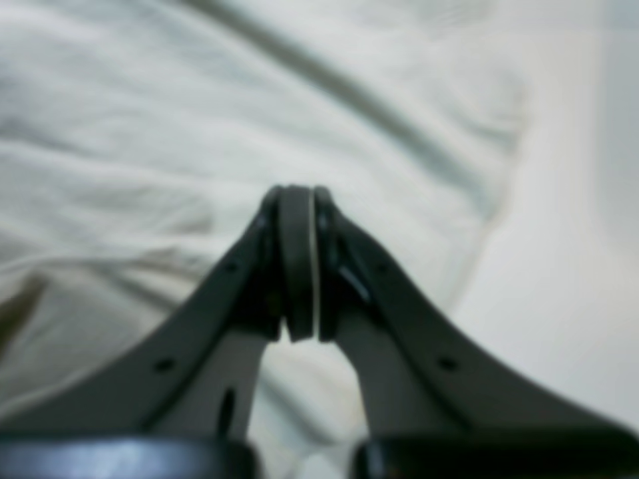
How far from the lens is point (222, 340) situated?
6.6 cm

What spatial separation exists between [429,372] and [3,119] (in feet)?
0.798

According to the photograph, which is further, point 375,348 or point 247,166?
point 247,166

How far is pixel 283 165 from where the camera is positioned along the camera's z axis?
0.197 meters

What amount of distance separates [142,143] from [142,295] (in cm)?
8.2

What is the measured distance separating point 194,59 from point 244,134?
0.056m

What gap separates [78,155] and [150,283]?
0.080 m

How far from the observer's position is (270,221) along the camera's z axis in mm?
100

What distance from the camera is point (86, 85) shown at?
198 mm

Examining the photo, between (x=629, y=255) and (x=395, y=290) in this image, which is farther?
(x=629, y=255)

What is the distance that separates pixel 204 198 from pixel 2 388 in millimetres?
123

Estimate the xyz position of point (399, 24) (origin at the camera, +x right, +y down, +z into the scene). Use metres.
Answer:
(0.049, -0.134, 0.228)

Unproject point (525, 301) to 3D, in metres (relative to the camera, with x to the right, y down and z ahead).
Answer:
(0.106, 0.032, 0.190)

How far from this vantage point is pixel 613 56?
0.775 feet

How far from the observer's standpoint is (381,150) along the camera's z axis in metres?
0.205

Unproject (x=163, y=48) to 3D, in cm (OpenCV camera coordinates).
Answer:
(-9.0, -11.0, 20.8)

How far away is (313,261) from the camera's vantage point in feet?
0.311

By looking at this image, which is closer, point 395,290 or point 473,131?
point 395,290

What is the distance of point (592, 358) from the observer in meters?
0.185

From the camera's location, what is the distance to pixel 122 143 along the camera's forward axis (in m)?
0.192

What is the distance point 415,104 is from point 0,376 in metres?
0.249
